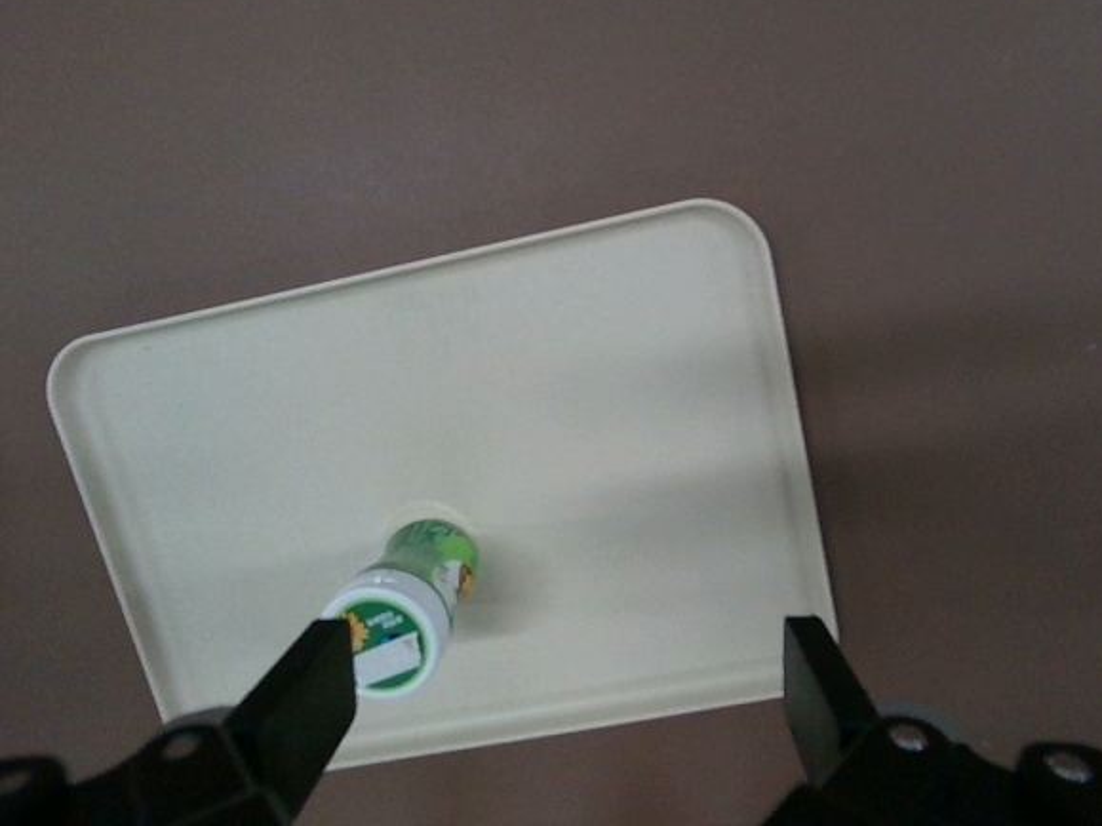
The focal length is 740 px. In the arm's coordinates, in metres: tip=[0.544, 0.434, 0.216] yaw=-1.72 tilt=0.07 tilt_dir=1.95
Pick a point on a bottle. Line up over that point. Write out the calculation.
Bottle: pixel (404, 604)
Going straight down, the gripper lands at: (625, 403)
Offset right in the picture ~ -0.094 m
Offset up in the picture ~ -0.073 m
Picture right, in the arm's axes = (cos(yaw), sin(yaw)) = (cos(-1.72), sin(-1.72)) = (-0.149, -0.989)
Picture up, in the arm's axes = (-sin(yaw), cos(yaw)) = (0.989, -0.149)
Move = offset right * picture right + offset up * picture up = -0.094 * (-0.149, -0.989) + (-0.073) * (0.989, -0.149) = (-0.058, 0.104) m
New position = tip + move = (0.544, 0.434) + (-0.058, 0.104) = (0.486, 0.538) m
Length of the move = sqrt((-0.058)**2 + 0.104**2) = 0.119 m
Lined up to begin with (within 0.02 m)? 0.119 >= 0.02, so no
